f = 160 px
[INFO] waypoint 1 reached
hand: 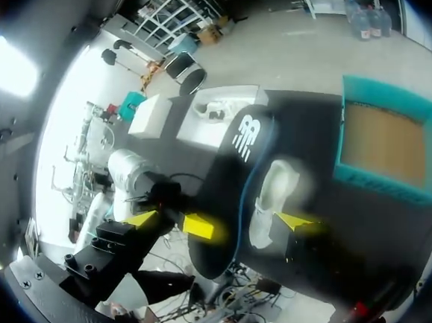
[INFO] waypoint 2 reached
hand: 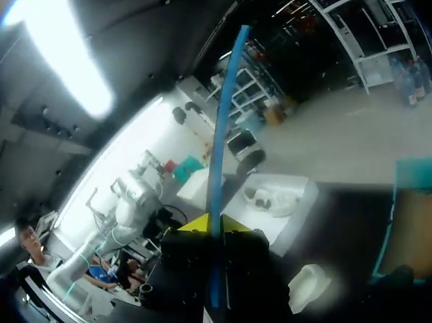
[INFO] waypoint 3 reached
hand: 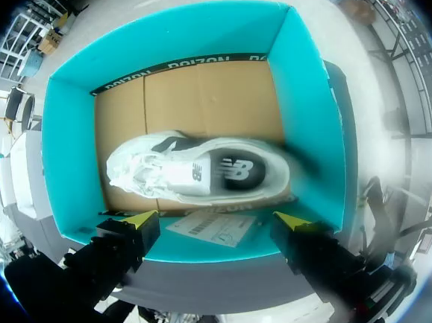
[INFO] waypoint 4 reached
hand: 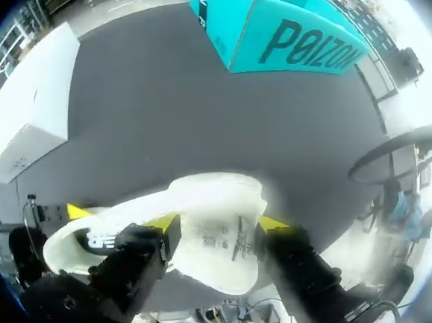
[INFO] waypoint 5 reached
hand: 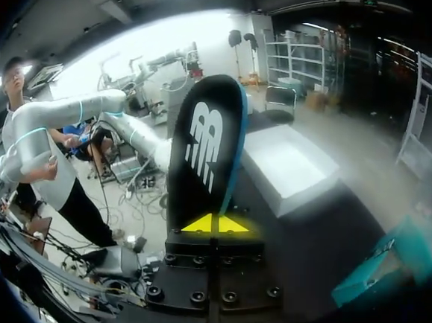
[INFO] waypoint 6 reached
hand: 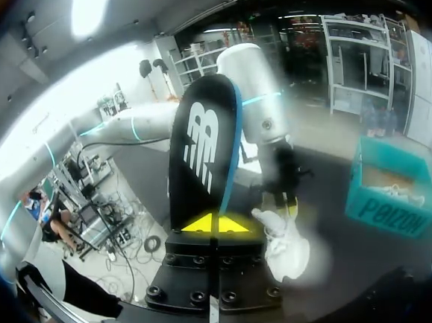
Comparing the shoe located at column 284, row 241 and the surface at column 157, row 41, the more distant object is the surface at column 157, row 41.
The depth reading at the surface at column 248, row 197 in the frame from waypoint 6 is 0.59 m.
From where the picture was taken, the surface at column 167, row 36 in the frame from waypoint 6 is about 3.71 m away.
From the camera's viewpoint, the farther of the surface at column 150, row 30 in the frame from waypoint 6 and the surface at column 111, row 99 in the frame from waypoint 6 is the surface at column 150, row 30 in the frame from waypoint 6.
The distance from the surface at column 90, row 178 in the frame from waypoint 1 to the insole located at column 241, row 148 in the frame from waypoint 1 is 4.34 m.
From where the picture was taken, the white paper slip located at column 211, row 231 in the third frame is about 0.19 m away.
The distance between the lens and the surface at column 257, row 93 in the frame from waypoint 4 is 0.25 m.
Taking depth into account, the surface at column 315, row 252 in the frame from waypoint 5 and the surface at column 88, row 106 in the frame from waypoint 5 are 0.88 m apart.
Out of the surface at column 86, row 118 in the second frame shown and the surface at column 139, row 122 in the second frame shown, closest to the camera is the surface at column 86, row 118 in the second frame shown.
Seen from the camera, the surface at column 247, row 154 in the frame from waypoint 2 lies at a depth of 1.73 m.
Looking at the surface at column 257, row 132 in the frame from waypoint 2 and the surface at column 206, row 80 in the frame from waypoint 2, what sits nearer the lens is the surface at column 257, row 132 in the frame from waypoint 2.
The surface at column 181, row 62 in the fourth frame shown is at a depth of 0.23 m.
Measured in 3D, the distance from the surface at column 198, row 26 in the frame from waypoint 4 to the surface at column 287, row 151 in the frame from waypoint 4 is 0.32 m.
